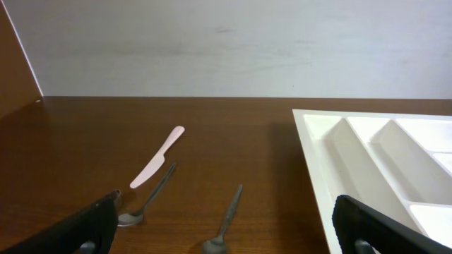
If the centre marker had to be moved to sit on the pink knife at <157, 161>, should the marker go right or left? Left.
Suppose a robot drags the spoon at <131, 219> a little to the right. Relative to the image, is that toward the centre or away from the centre? Toward the centre.
If a horizontal line swept up the image from its bottom edge, which would it touch first, the utensil handle at <178, 130> or the spoon at <131, 219>? The spoon.
If you rotated this photo by 180 degrees, would the utensil handle at <178, 130> be the lower of the two, compared with the spoon at <131, 219>? Yes.
From the wrist camera's view, if the gripper slides right, is it moving toward or away from the pink knife at <157, 161>? Away from.
If the spoon at <131, 219> were knocked straight sideways toward the farther of the photo's left and right edges, which edge would it head for, right or left? Right.
